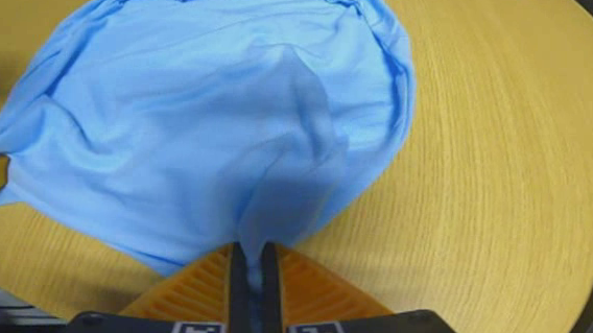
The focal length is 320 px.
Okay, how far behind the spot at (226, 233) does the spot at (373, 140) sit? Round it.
It's 4 centimetres deeper.
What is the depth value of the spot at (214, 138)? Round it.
19 centimetres, roughly.
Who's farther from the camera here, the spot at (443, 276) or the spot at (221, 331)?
The farther one is the spot at (443, 276).
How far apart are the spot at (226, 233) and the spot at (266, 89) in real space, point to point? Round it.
Around 11 centimetres.
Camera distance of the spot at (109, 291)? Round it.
Maybe 14 centimetres.
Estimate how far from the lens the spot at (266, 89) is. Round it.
About 21 centimetres from the camera.
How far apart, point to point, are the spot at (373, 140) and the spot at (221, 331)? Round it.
About 16 centimetres, straight-line.
